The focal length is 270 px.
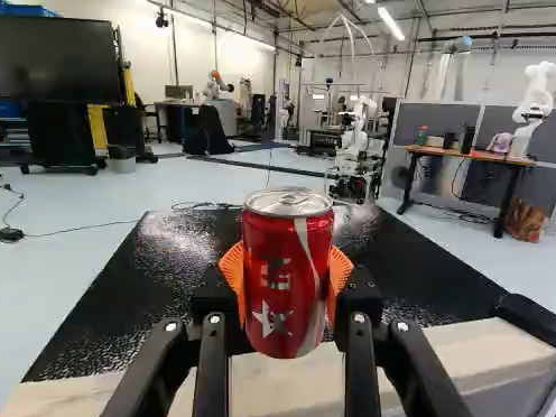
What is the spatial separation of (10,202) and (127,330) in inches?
134.78

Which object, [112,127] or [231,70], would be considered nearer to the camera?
[112,127]

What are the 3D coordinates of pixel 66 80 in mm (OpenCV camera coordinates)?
(-2380, -1445, 3092)

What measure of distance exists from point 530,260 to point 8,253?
12.448 ft

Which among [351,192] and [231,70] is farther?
[231,70]

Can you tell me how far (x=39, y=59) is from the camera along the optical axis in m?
3.017

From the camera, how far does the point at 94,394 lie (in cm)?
20.7

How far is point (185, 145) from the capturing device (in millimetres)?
5628

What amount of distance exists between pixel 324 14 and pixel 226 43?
9.624 feet

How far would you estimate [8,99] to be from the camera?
3082 millimetres

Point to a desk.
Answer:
(464, 156)

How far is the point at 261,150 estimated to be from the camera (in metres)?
6.418

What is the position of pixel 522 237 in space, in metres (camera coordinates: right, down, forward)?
(2.295, 0.271, 2.390)

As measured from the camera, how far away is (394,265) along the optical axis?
366 millimetres

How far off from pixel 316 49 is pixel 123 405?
8933 mm

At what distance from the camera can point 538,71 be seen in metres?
1.881

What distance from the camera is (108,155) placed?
4.164 meters

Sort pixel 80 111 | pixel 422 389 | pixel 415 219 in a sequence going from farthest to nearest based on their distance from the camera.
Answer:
pixel 80 111 → pixel 415 219 → pixel 422 389

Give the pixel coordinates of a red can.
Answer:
[289,292]

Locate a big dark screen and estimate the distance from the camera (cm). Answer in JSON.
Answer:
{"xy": [49, 56], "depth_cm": 302.0}
